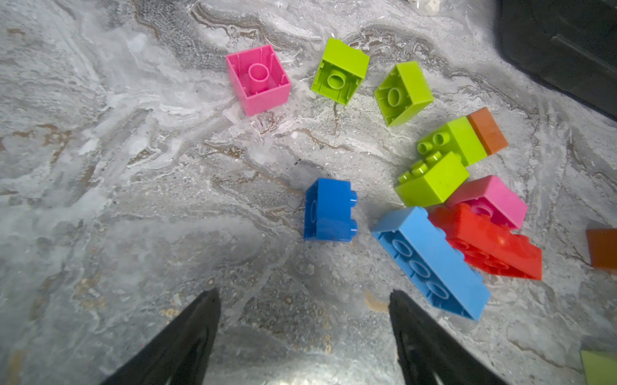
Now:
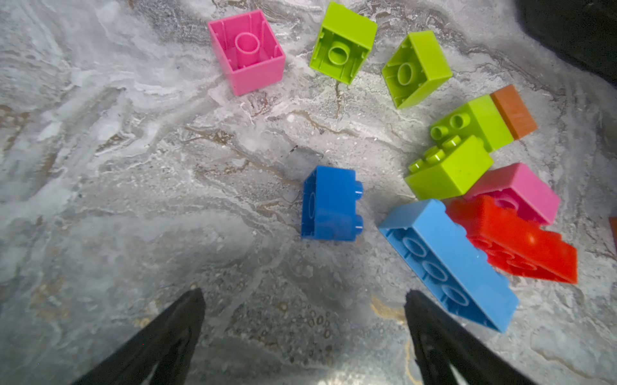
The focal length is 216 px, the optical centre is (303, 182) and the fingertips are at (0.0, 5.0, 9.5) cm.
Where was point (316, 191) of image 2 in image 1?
[318, 199]
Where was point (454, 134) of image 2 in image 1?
[436, 150]
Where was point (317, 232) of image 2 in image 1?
[318, 235]
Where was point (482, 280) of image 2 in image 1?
[460, 277]
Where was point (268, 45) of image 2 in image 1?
[276, 74]
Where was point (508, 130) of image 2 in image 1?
[482, 146]
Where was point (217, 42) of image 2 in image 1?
[233, 71]
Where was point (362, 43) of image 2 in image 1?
[356, 73]
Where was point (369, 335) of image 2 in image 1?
[363, 326]
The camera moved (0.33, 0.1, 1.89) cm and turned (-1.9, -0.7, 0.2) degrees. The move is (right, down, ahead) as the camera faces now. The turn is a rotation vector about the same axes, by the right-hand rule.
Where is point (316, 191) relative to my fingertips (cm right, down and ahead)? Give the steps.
Match in image 1: (318, 199)
Lens distortion: small
With the camera's turn undone = (318, 199) rotated by (1.9, 0.7, -0.2) degrees = (321, 192)
Shift in x = 321 - 316 = 5 px, too small to triangulate
Depth by eye ≈ 9.8 cm
Right of the camera = (x - centre x) · depth / focal length = (316 - 303) · 9.8 / 216 = 0.6 cm
Down from the camera = (y - centre y) · depth / focal length = (191 - 182) · 9.8 / 216 = 0.4 cm
Offset = (right, down, depth) - fingertips = (0.6, 0.4, 9.8) - (0.0, 5.0, 9.5) = (0.6, -4.6, 0.3) cm
If I closed now, would that point be between the fingertips? no
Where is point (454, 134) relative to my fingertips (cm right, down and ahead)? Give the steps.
Match in image 1: (436, 150)
Lens distortion: small
With the camera's turn undone = (436, 150) rotated by (1.9, 0.7, -0.2) degrees = (440, 142)
Shift in x = 440 - 454 = -14 px
Pixels from centre = 440 - 303 = 137 px
Depth = (focal length · move right - pixels from centre · move ahead) / shift = (216 · 0.33 - 137 · 1.89) / (-14) = (71.28 - 258.93) / (-14) = -187.65 / (-14) = 13.4 cm
Right of the camera ≈ 9.4 cm
Down from the camera ≈ -2.8 cm
Offset = (right, down, depth) - fingertips = (9.4, -2.8, 13.4) - (0.0, 5.0, 9.5) = (9.4, -7.8, 3.9) cm
If I closed now, would that point be between the fingertips? no
